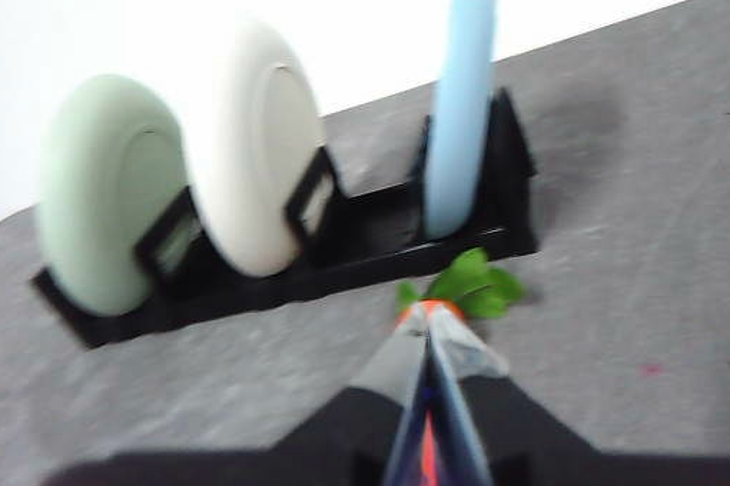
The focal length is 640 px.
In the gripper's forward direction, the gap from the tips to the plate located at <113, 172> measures thirty-three centimetres.
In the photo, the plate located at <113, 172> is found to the left of the gripper.
